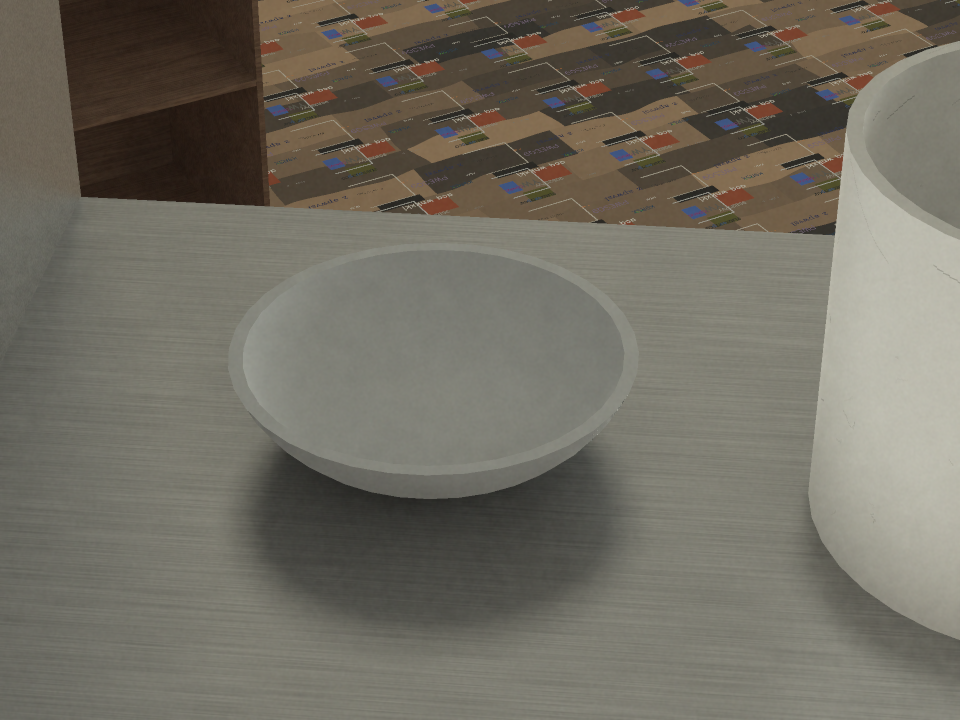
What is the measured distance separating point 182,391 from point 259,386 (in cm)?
3.1

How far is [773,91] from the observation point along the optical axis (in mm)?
2972

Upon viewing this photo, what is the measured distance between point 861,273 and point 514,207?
2.322 meters

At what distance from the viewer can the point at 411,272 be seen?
50.2 cm

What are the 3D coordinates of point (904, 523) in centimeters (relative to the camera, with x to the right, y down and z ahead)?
(7.9, 3.0, 42.2)

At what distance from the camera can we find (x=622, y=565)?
0.445 m

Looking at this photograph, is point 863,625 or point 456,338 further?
point 456,338

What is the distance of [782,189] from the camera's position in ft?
9.065

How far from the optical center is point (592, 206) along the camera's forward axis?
8.955ft

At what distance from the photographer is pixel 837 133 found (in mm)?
2879

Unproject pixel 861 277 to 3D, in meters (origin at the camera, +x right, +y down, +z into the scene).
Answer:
(0.069, -0.015, 0.412)

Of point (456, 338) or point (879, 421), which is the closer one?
point (879, 421)

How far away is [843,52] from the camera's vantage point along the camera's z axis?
10.052 feet

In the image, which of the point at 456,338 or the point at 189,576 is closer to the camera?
the point at 189,576

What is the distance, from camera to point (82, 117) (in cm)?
204.3

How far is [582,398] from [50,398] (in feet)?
0.378

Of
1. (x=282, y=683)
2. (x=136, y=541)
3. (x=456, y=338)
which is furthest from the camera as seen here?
(x=456, y=338)

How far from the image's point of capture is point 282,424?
1.524 feet

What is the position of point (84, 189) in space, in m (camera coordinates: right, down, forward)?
(-0.408, -0.176, 2.344)

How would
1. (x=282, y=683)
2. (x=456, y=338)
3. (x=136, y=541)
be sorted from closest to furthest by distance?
(x=282, y=683) → (x=136, y=541) → (x=456, y=338)

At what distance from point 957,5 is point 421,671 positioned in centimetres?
289.9

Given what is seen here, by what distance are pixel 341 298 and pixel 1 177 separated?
7.8 centimetres
